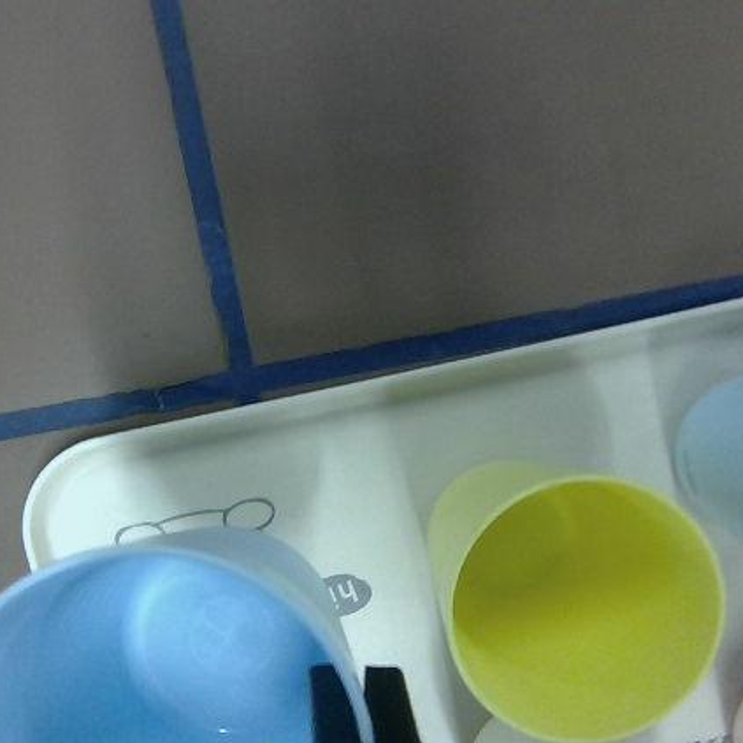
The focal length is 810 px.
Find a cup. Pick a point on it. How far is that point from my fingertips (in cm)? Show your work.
Where the fingertips would meet: at (356, 717), depth ≈ 16.0 cm
Cup: at (582, 592), depth ≈ 26.5 cm
Forward = object depth - fingertip depth = 26.5 - 16.0 = 10.5 cm
Right of the fingertips ≈ 8.1 cm
Down from the fingertips ≈ -0.3 cm
Distance = sqrt(forward^2 + right^2 + down^2) = sqrt(10.5^2 + 8.1^2 + (-0.3)^2) = 13.3 cm
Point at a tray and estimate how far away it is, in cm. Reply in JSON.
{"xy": [336, 469], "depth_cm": 29.5}
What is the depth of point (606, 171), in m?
0.289
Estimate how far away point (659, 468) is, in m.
0.296
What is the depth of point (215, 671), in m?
0.226
